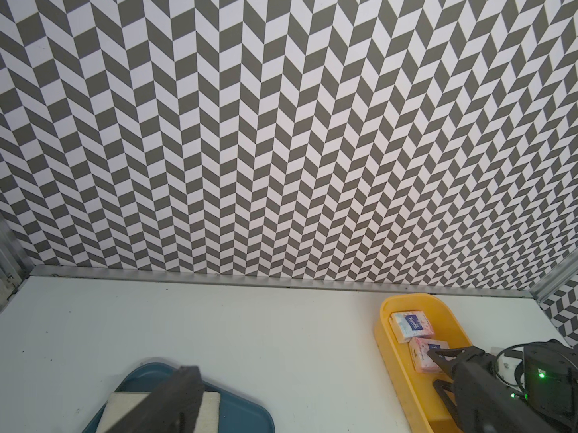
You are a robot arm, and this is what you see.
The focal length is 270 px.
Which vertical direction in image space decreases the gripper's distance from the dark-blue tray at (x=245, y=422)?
down
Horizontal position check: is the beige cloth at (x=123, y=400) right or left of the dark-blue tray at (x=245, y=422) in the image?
left
